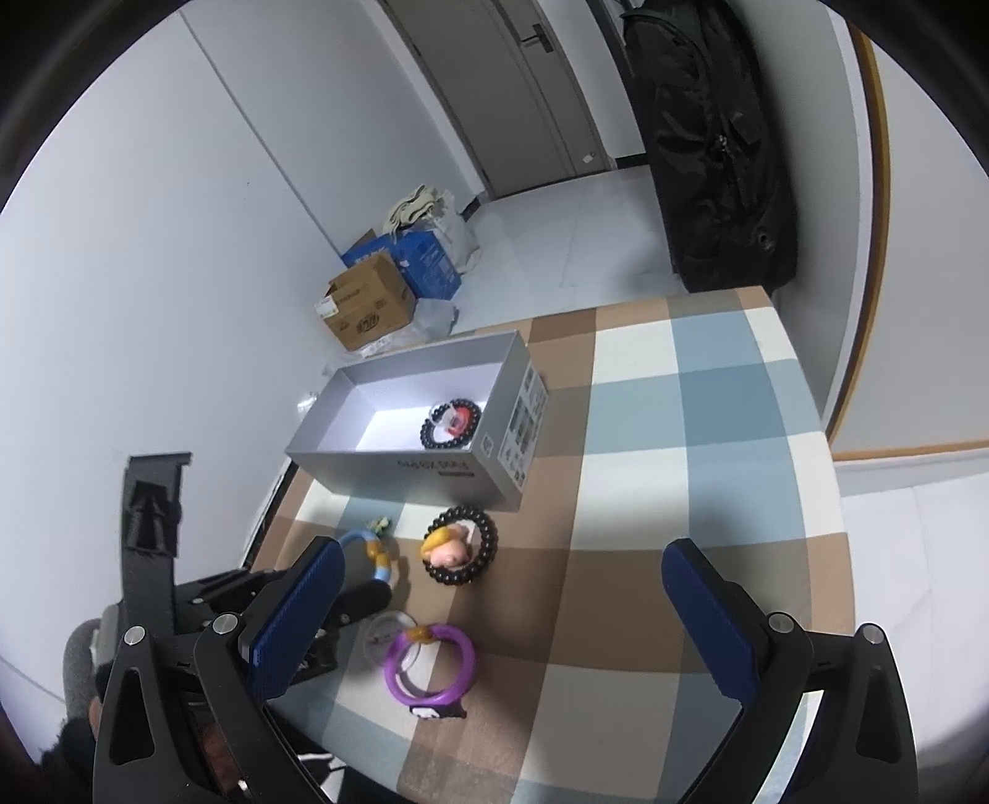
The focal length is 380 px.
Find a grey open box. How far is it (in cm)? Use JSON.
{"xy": [407, 457], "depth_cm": 20.4}
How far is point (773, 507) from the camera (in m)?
0.155
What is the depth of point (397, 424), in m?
0.328
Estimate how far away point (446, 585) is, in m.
0.204
